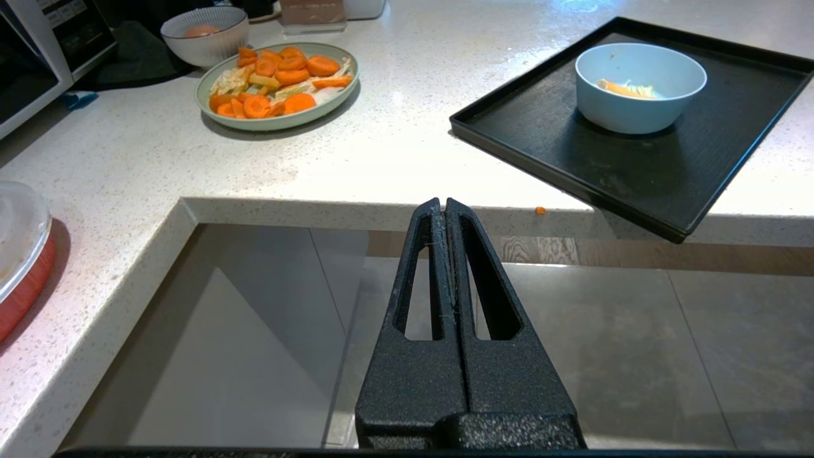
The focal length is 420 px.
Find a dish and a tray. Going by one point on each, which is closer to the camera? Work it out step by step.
Dish: at (233, 81), depth ~ 50.6 cm
Tray: at (654, 177), depth ~ 37.8 cm
Comparison: 37.8 < 50.6
Answer: tray
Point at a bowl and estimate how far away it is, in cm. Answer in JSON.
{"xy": [640, 64], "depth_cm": 44.6}
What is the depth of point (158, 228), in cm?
37.4
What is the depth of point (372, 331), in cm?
117.3
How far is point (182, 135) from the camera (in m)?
0.47
